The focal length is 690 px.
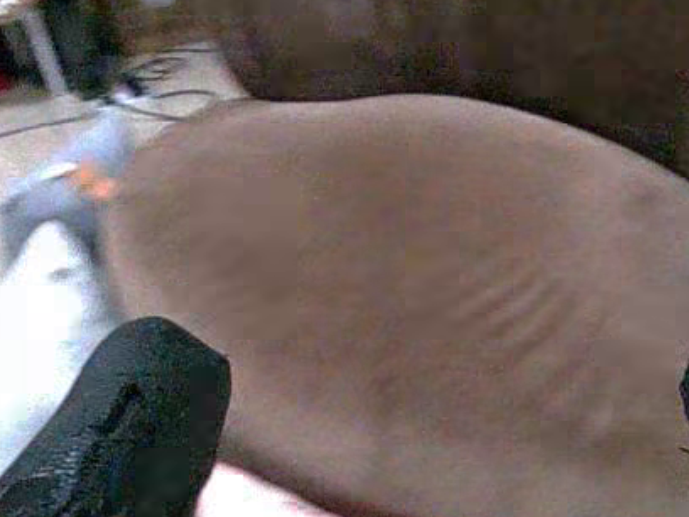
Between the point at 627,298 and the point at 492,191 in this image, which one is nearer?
the point at 627,298

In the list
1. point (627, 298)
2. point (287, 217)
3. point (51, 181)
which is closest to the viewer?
point (627, 298)

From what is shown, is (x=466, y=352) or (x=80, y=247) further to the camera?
(x=80, y=247)

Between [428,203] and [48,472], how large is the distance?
0.532m

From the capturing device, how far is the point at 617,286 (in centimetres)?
49.7

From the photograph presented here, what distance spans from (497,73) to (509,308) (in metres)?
0.435

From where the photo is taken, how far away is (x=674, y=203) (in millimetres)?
612

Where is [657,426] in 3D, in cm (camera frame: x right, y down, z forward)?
(19.3, 10.4, 40.3)

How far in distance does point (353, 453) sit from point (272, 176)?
11.86 inches

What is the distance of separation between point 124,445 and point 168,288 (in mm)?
511

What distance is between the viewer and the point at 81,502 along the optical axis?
6.6cm

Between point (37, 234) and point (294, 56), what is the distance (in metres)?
0.365

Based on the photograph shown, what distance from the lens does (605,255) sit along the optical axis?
0.529 meters

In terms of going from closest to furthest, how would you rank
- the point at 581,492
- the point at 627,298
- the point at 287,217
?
the point at 581,492, the point at 627,298, the point at 287,217

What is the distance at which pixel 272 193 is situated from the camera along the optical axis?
0.619 meters

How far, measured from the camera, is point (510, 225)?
555 mm

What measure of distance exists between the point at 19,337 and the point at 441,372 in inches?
13.45

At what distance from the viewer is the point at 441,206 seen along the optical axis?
1.904 ft

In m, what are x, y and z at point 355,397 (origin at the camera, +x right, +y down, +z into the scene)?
(0.007, 0.091, 0.442)

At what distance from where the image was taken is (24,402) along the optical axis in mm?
515

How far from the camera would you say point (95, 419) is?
0.073 metres

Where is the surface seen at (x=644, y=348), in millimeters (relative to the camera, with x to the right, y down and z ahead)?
(203, 61, 448)

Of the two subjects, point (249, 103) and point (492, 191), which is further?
point (249, 103)
